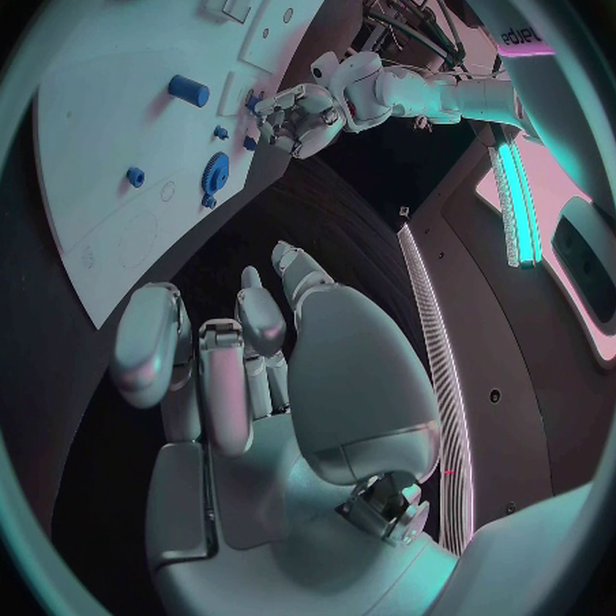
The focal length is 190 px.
Between the surface at (401,241) and the surface at (236,109), what's closest to the camera?
Answer: the surface at (236,109)
Is it more than 1.2 metres from the camera to the surface at (447,158)?
Answer: yes
Now determine: the surface at (420,308) or the surface at (379,160), which is farther from the camera?
Answer: the surface at (379,160)
Relative to the camera, is the surface at (389,282) nearer than the surface at (231,105)?
Answer: no
